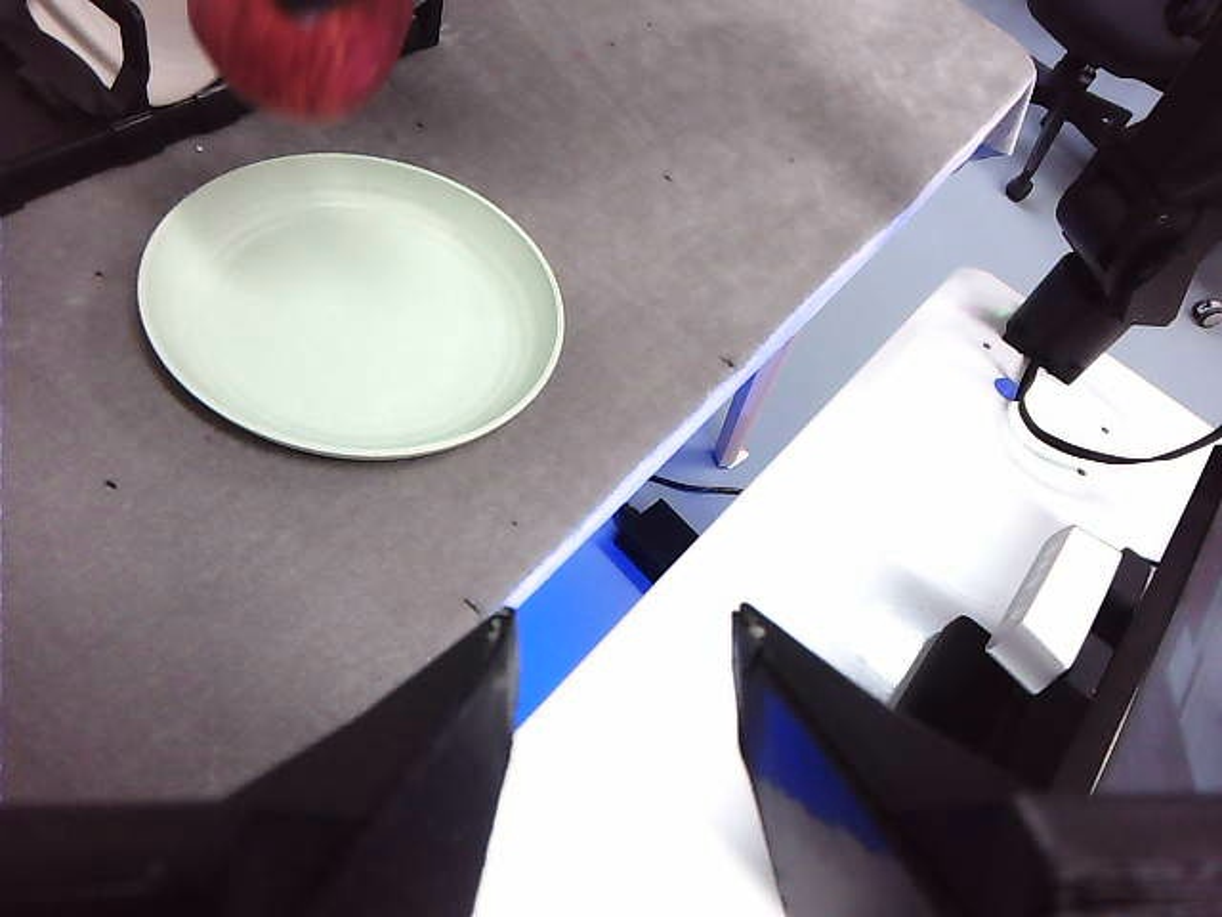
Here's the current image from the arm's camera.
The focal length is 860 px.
**Which is closer: the apple, the plate?**
The apple

**More than 8 centimeters wide: is that true of the plate?**
Yep

